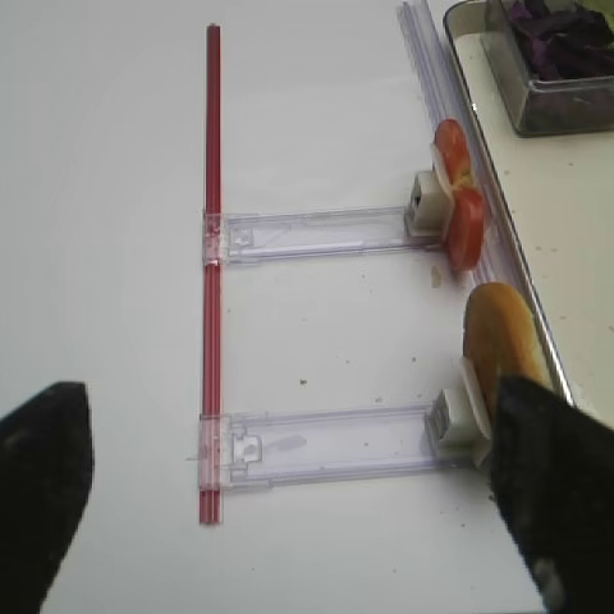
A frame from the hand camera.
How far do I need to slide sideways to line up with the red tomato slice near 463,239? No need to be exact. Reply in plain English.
The horizontal offset in the image from the tool tip to the red tomato slice near 463,239 is 10 cm to the right.
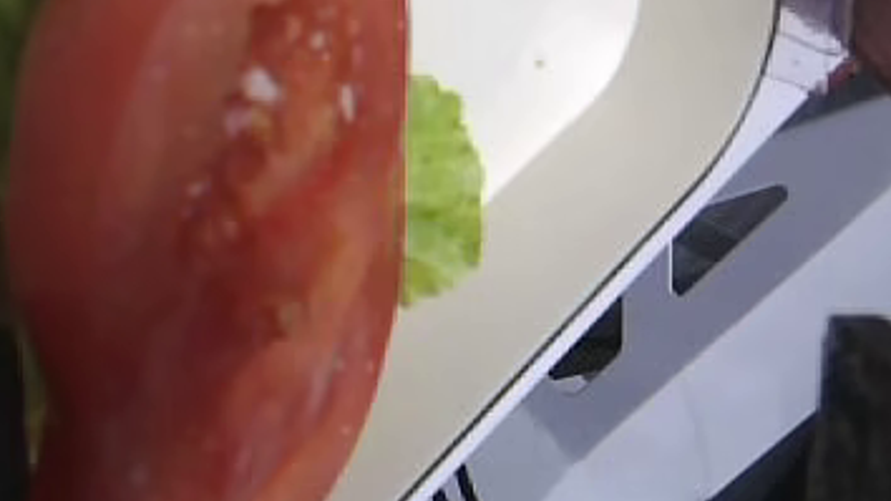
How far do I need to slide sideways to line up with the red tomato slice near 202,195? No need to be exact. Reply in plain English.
The horizontal offset in the image from the tool tip to the red tomato slice near 202,195 is 2 cm to the left.
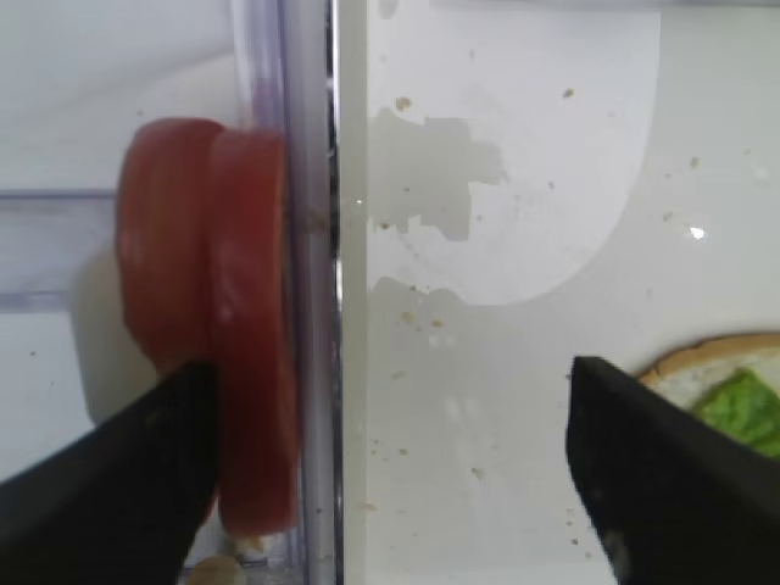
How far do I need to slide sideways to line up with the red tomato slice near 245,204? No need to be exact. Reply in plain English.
The horizontal offset in the image from the tool tip to the red tomato slice near 245,204 is 3 cm to the left.
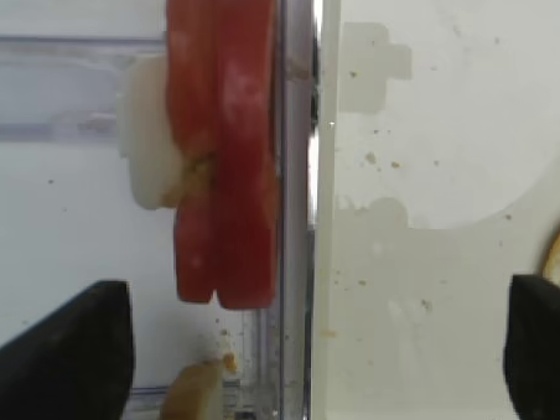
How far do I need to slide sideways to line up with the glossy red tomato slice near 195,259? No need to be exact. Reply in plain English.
The horizontal offset in the image from the tool tip to the glossy red tomato slice near 195,259 is 3 cm to the left.
